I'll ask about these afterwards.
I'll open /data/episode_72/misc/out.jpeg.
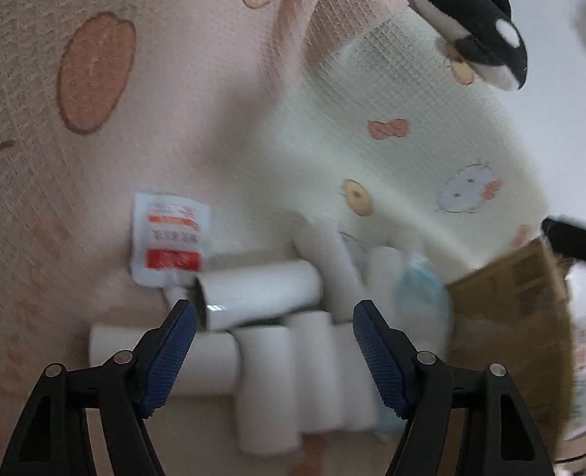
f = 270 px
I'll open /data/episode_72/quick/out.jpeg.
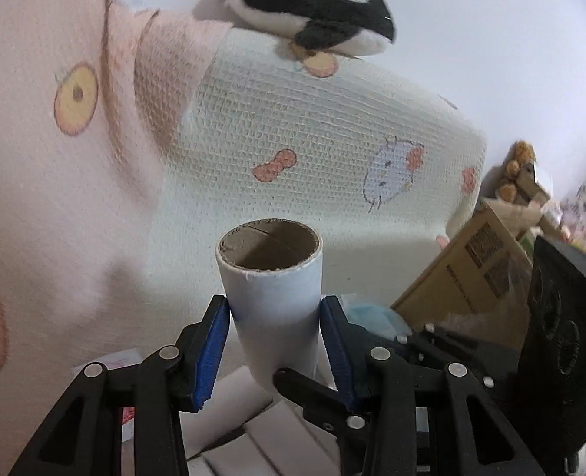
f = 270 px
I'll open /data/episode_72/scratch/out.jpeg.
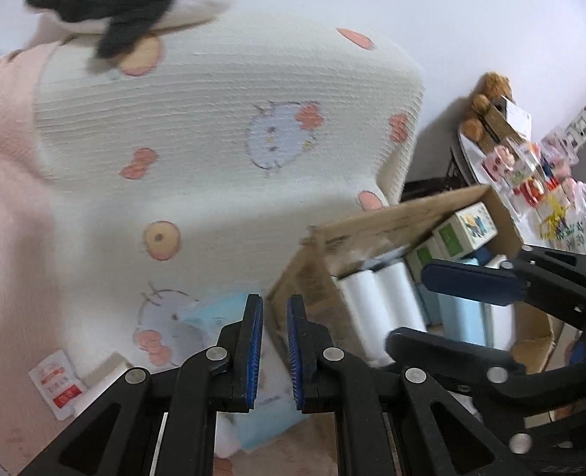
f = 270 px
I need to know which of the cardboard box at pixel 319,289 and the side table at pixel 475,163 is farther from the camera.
The side table
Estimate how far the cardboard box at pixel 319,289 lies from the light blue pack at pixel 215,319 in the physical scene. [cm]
15.3 centimetres
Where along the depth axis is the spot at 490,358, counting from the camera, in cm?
6.8 centimetres
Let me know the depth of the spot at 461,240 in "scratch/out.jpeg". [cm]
26.6 centimetres
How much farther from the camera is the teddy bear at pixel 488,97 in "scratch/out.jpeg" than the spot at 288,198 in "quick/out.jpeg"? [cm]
17.4 centimetres
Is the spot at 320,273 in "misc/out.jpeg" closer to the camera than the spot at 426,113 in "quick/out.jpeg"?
Yes
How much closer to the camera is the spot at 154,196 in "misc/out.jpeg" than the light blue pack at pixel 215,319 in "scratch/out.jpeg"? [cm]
7.9 centimetres
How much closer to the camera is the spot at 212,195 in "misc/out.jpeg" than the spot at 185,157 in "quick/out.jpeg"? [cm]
3.8 centimetres
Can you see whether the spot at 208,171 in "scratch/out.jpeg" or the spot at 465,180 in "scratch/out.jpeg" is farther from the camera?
The spot at 465,180 in "scratch/out.jpeg"
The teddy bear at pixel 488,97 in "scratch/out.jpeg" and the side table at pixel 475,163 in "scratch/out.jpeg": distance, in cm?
24.9 centimetres
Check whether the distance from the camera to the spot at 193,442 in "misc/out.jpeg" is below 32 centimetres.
Yes
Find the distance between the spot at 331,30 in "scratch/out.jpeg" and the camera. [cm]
26.0 centimetres
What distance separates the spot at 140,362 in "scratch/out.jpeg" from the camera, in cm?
26.5 centimetres
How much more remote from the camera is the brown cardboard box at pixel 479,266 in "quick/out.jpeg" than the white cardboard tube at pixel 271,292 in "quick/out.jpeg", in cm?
9.6 centimetres
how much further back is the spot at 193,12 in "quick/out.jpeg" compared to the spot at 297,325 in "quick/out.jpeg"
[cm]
13.6 centimetres
